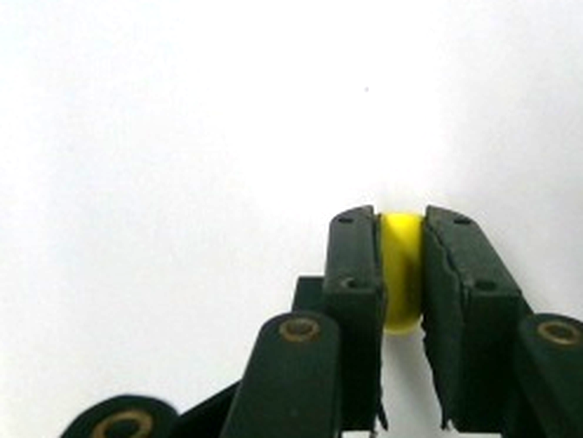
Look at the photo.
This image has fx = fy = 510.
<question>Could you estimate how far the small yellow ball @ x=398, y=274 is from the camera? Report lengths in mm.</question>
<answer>Roughly 92 millimetres.</answer>
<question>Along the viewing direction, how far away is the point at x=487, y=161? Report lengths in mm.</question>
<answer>About 123 millimetres from the camera.</answer>
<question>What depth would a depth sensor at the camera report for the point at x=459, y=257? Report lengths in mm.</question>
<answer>Approximately 75 millimetres.</answer>
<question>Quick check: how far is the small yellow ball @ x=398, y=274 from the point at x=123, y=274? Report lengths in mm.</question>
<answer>It comes to 75 millimetres.</answer>
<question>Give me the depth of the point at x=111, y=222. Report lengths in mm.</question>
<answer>The point at x=111, y=222 sits about 137 millimetres away.</answer>
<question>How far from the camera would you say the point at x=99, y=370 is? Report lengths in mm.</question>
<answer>Depth: 132 millimetres.</answer>
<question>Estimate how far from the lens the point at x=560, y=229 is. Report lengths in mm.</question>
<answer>It's 117 millimetres away.</answer>
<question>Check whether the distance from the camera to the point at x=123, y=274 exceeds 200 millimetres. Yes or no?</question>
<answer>no</answer>
